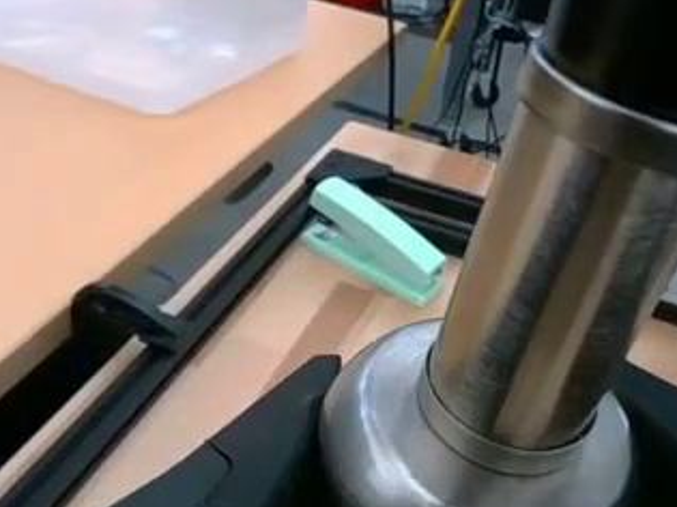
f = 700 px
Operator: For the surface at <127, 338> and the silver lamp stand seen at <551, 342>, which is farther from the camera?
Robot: The surface at <127, 338> sits farther back.
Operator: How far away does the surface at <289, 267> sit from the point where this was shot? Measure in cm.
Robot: Close to 57.4 centimeters.
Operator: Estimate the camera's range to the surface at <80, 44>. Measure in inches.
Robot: The depth is 26.1 inches.
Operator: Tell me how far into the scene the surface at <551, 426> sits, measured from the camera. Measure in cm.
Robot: The depth is 7.3 centimeters.
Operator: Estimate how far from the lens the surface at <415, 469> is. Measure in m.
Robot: Its depth is about 0.077 meters.
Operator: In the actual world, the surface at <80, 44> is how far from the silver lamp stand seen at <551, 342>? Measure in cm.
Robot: 67.8 centimeters
